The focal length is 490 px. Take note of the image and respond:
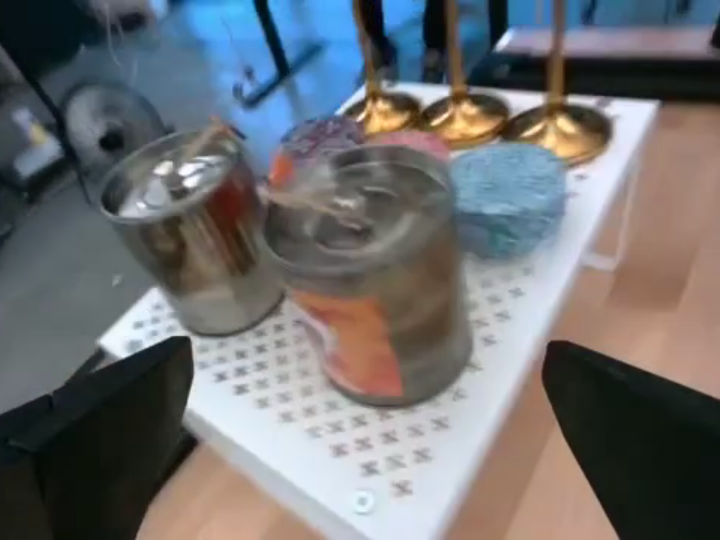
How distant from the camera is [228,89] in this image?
293.3cm

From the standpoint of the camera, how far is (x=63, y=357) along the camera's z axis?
5.335 feet

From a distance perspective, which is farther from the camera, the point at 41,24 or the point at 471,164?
the point at 41,24

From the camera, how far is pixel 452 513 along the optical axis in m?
0.196

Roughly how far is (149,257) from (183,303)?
35mm

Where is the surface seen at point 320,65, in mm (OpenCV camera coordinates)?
(-239, -1212, 2870)

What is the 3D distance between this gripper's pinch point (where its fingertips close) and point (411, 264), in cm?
6.4

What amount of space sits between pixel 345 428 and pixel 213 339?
0.100 metres

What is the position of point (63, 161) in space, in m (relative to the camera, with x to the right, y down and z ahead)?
(-1.577, -0.580, 2.458)

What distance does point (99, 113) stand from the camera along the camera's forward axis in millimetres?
2041

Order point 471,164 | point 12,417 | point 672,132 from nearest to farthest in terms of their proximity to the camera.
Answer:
point 12,417 < point 471,164 < point 672,132

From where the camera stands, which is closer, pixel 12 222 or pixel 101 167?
pixel 101 167

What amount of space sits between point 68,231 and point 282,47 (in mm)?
1653

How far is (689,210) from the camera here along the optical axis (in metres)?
0.469

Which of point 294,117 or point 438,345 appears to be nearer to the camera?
point 438,345

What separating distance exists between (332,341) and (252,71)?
3188mm

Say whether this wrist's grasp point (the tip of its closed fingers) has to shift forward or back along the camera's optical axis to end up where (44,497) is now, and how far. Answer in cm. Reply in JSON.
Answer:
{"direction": "back", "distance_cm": 5.3}

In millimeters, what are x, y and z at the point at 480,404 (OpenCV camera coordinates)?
(52, 59, 217)

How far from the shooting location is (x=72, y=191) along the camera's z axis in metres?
2.449

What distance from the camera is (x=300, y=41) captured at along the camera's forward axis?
3.164 m

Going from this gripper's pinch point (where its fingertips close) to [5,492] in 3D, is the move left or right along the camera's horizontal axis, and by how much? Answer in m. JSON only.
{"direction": "left", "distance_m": 0.041}

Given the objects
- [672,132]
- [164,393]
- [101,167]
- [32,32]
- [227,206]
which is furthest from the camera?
[32,32]

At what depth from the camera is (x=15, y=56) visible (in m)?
2.575

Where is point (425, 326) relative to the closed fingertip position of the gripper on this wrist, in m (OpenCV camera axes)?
(0.023, 0.001, 0.078)

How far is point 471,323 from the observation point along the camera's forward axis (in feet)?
0.810

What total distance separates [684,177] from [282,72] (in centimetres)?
270.6

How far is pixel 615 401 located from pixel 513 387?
0.454ft
